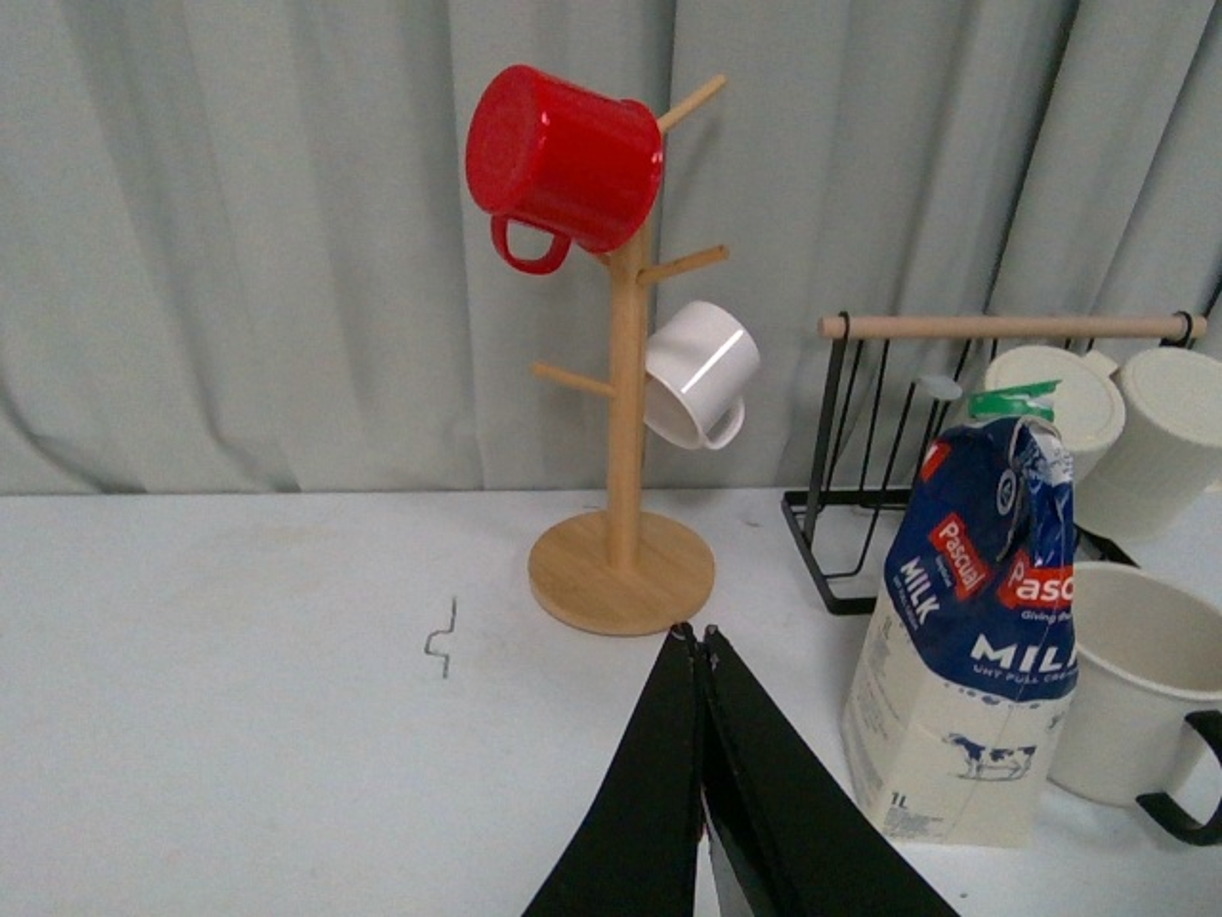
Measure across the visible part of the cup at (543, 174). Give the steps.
True span: about 9.1 cm
Edge pixels: (466, 150), (650, 209)
Span in the image = sqrt((650 - 466)^2 + (209 - 150)^2) = 193 px
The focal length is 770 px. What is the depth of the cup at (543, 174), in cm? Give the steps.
Depth = focal length * true span / span in the image = 770 * 9.1 / 193 = 36.3 cm
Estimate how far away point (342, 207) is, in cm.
46.7
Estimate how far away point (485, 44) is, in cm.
41.9
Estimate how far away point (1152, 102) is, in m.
0.450
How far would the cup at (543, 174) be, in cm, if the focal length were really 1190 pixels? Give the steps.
Depth = focal length * true span / span in the image = 1190 * 9.1 / 193 = 56.1 cm
